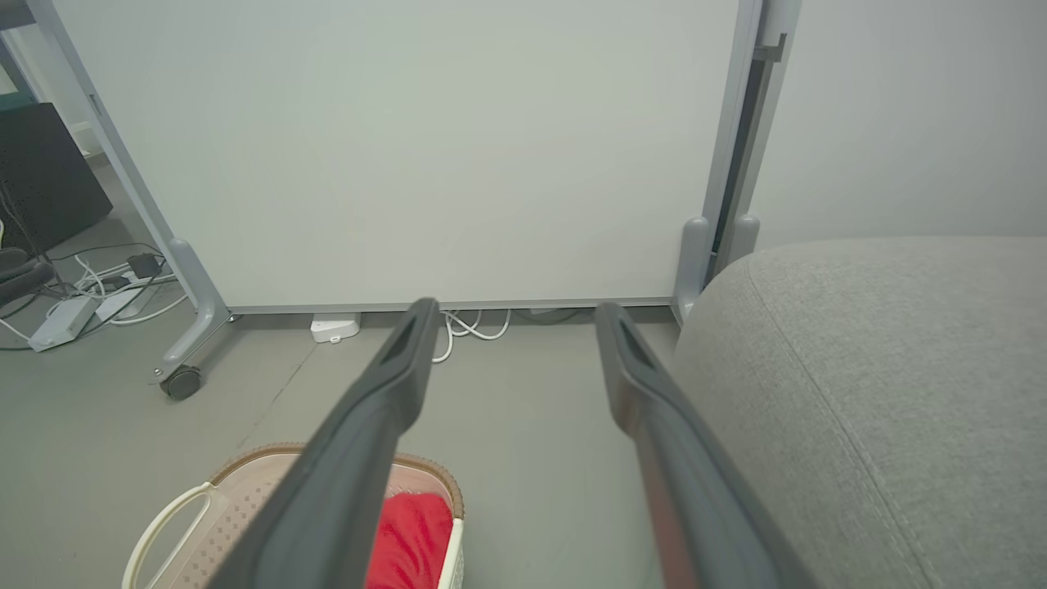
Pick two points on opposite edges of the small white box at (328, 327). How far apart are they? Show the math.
Real size ≈ 9.9 cm
Opposite edges: (310, 328), (359, 327)
Size in pixels = √((359 − 310)² + (328 − 327)²) = 49 px
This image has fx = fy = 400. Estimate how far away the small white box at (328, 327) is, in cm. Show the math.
Distance = focal length × real size / size in pixels = 400 × 9.9 / 49 = 80.8 cm
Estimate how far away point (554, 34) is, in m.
0.517
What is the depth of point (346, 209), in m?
0.684
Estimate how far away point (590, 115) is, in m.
0.572
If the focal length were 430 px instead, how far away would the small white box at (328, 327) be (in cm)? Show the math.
Distance = focal length × real size / size in pixels = 430 × 9.9 / 49 = 86.9 cm
